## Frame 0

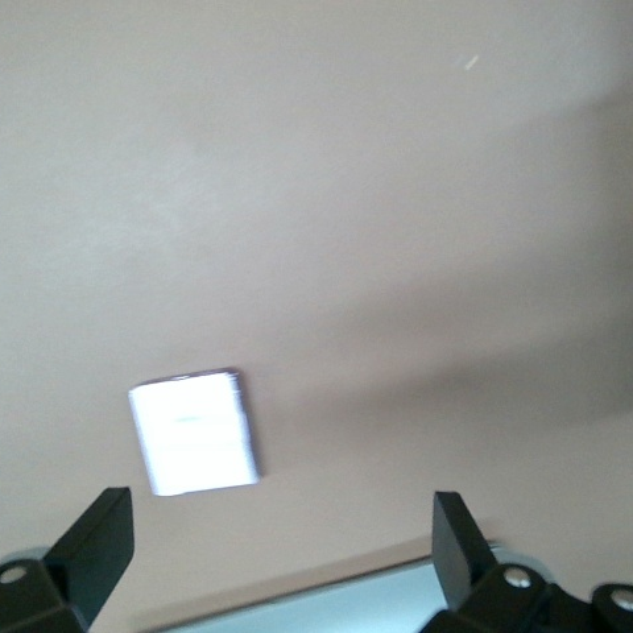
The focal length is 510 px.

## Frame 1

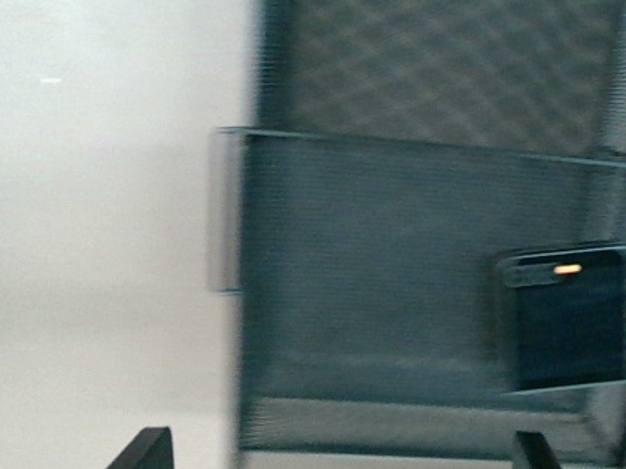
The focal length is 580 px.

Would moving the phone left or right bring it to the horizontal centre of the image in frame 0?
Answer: Right
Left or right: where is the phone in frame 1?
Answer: Right
